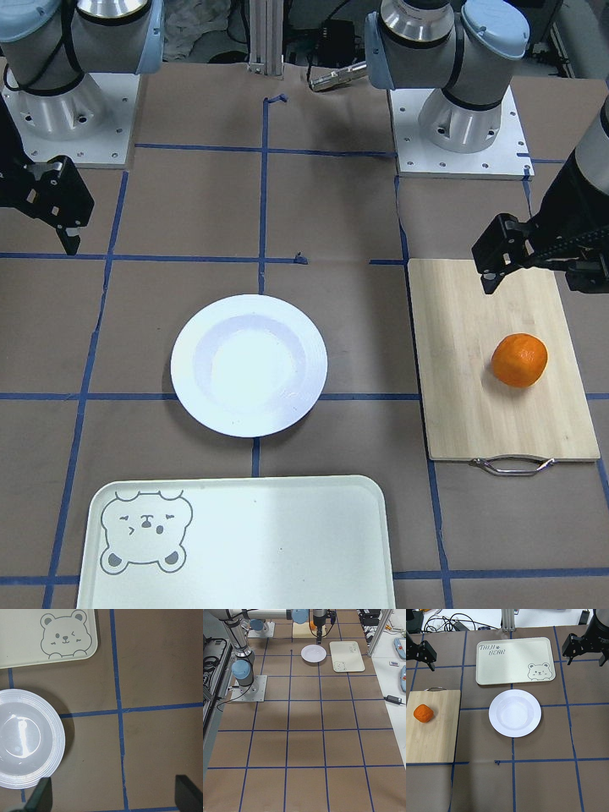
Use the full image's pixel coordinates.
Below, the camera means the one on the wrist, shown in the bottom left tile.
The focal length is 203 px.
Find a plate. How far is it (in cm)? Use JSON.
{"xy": [14, 738], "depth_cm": 47.9}
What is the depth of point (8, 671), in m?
0.471
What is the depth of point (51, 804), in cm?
14.8
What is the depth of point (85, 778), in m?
0.485
